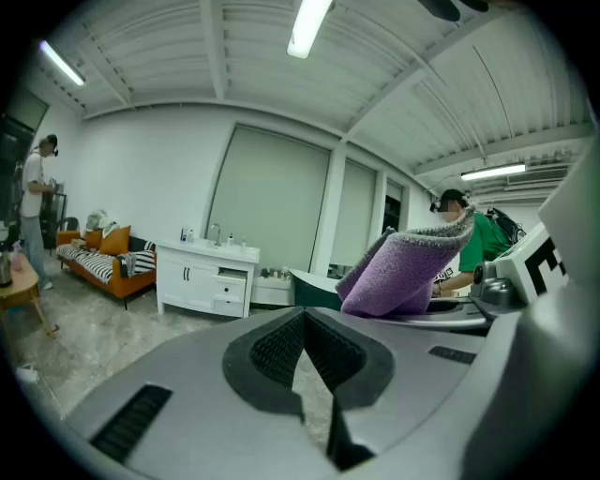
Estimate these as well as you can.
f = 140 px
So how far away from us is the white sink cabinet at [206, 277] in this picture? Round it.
1.1 m
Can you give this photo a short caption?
A gripper's-eye view of a bright room with a piece of purple fabric close by and two people in the background.
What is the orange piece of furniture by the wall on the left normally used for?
It is a sofa, which is normally used for sitting or lounging on.
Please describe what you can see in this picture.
Through a fisheye view past grey gripper jaws, I see a folded purple cloth-like item, a person in green on the right, a person in a light top standing on the left, an orange sofa with cushions, and a white cabinet with a faucet against a white wall.
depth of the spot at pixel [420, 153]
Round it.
1.9 m
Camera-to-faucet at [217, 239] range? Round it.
1.5 m
